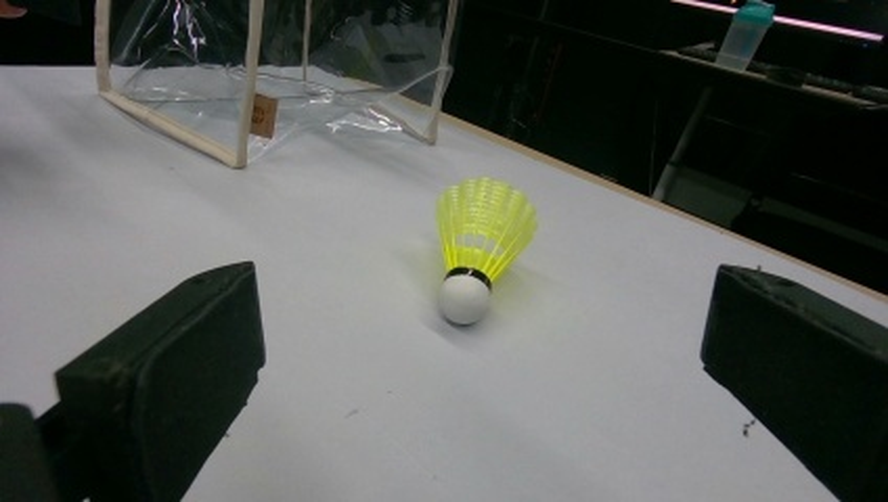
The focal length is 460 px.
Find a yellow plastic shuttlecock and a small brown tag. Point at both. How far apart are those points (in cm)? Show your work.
Yellow plastic shuttlecock: pixel (484, 212), depth: about 26.1 cm
Small brown tag: pixel (262, 103), depth: about 34.2 cm
Difference across the image: about 18.3 cm
Depth difference = 34.2 - 26.1 = 8.1 cm
Total distance = sqrt(difference across the image^2 + depth difference^2) = sqrt(18.3^2 + 8.1^2) = 20.0 cm
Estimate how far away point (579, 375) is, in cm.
23.0
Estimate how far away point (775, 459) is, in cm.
20.7
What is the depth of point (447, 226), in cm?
27.0
